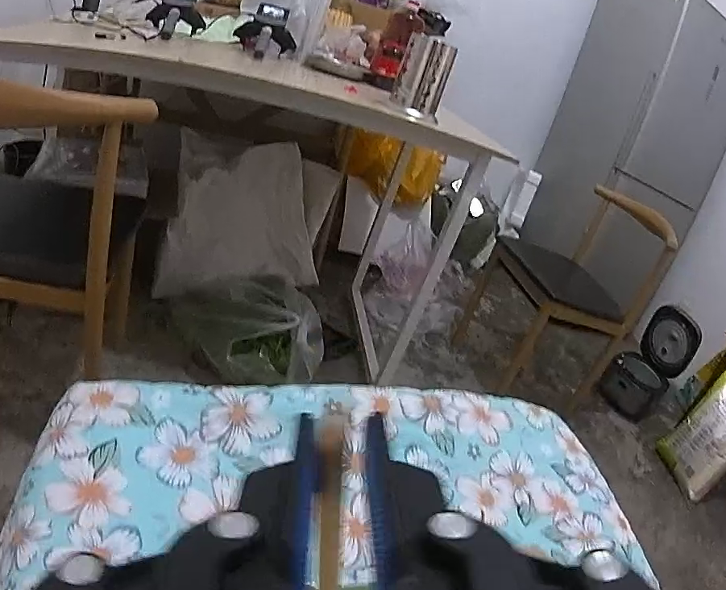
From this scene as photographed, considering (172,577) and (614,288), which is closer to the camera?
(172,577)

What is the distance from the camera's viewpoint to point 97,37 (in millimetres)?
856

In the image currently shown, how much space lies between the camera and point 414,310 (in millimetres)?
1155

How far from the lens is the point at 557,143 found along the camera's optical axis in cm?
220.1

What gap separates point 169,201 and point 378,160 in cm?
86.6

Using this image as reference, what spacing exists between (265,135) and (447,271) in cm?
83.3

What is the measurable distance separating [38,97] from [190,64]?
1.237 feet

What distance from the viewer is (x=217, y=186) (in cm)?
129.4

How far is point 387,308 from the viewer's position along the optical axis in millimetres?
1718

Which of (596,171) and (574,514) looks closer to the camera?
(574,514)

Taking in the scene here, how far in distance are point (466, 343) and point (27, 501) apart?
156.2 centimetres

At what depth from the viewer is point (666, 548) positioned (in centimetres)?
110.9

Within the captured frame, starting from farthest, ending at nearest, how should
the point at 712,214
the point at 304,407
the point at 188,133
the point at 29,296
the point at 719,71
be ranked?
the point at 712,214 > the point at 719,71 > the point at 188,133 > the point at 29,296 > the point at 304,407

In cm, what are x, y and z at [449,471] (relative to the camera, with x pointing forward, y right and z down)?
(45.4, 8.5, 16.9)

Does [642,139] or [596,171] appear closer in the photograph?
[642,139]

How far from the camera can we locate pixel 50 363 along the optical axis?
100.2 cm

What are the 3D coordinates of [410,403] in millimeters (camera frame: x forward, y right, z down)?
(490, 48, 109)

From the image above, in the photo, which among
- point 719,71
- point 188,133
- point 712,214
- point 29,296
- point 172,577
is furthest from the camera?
point 712,214

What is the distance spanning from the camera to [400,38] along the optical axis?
1280 mm

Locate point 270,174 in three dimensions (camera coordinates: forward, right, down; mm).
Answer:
(1441, -275, -363)

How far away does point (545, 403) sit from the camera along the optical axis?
5.118 feet

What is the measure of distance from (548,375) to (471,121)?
1.23 m

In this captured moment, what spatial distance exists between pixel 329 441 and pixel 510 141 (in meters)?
2.43
